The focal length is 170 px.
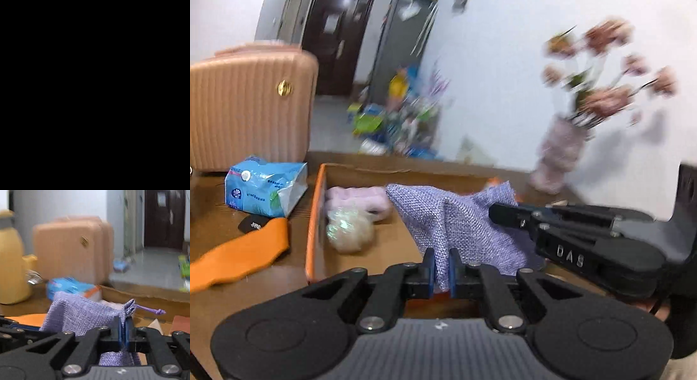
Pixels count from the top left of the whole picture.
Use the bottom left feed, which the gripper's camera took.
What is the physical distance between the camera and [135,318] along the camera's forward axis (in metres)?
0.42

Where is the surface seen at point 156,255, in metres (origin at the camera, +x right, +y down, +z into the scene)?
(1.531, -0.749, 3.919)

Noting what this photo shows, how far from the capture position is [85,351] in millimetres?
73

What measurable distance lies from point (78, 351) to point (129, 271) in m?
3.01

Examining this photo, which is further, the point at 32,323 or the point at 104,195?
the point at 104,195

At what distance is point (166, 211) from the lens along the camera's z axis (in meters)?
3.96

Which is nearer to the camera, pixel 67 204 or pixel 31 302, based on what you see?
pixel 31 302

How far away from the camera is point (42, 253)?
62.9 cm

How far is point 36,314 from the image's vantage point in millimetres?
469

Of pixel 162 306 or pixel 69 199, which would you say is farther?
pixel 69 199

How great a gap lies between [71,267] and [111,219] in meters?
2.54

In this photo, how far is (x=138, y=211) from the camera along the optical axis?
13.047ft

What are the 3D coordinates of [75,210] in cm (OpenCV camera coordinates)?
(-39.9, -138.7, 288.7)

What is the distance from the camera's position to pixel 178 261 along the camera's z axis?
338.3 centimetres

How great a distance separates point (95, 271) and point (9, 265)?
0.29 meters

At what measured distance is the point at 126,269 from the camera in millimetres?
3032

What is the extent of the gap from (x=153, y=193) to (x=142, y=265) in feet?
7.80
